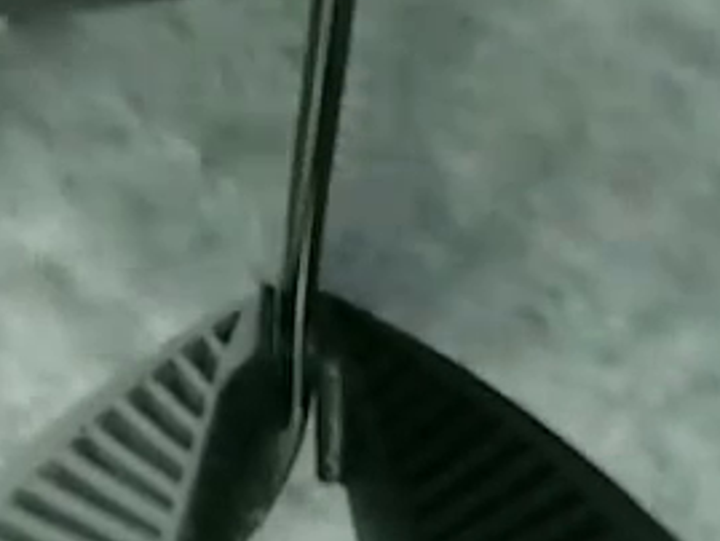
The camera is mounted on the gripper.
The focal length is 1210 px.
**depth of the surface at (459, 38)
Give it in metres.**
0.108 m

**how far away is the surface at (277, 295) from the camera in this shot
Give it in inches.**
4.7 in

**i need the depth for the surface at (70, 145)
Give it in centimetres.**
11.3 cm

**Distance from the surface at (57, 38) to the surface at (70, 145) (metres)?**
0.010 m

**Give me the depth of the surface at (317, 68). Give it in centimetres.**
10.8 cm

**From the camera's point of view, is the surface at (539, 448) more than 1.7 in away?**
Yes

